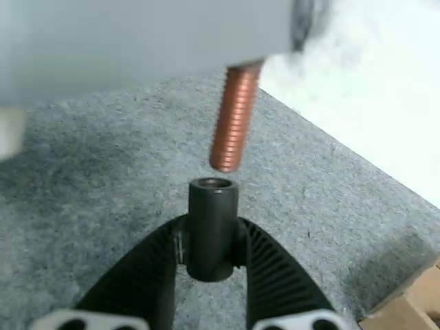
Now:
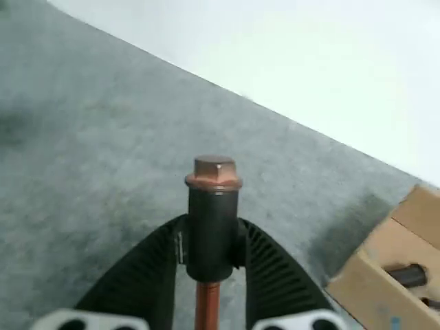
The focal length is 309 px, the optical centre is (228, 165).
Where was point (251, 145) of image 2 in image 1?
[296, 160]
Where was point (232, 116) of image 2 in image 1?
[280, 128]
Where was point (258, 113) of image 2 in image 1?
[305, 129]
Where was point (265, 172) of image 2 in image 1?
[308, 190]
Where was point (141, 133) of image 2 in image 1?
[193, 130]
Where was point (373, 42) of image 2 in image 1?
out of view
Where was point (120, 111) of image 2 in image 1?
[175, 105]
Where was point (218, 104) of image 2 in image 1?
[267, 114]
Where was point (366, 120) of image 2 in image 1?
[419, 155]
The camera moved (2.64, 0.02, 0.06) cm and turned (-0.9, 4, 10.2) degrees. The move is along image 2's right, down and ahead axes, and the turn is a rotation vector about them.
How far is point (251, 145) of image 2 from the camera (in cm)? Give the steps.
Same point in image 1: (296, 160)
Lens distortion: small
With the camera's turn undone = (296, 160) rotated by (0.9, -4, -10.2) degrees = (271, 145)
Parallax in x = 271 - 251 = 20 px
Pixels from centre = 271 - 228 = 43 px
Depth = (focal length * move right - pixels from centre * move ahead) / parallax = (309 * 2.64 - 43 * 0.06) / 20 = (815.76 - 2.58) / 20 = 813.18 / 20 = 40.7 cm
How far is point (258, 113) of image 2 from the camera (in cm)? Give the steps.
Same point in image 1: (305, 129)
Lens distortion: small
With the camera's turn undone = (305, 129) rotated by (0.9, -4, -10.2) degrees = (275, 114)
Parallax in x = 275 - 258 = 17 px
Pixels from centre = 275 - 228 = 47 px
Depth = (focal length * move right - pixels from centre * move ahead) / parallax = (309 * 2.64 - 47 * 0.06) / 17 = (815.76 - 2.82) / 17 = 812.94 / 17 = 47.8 cm
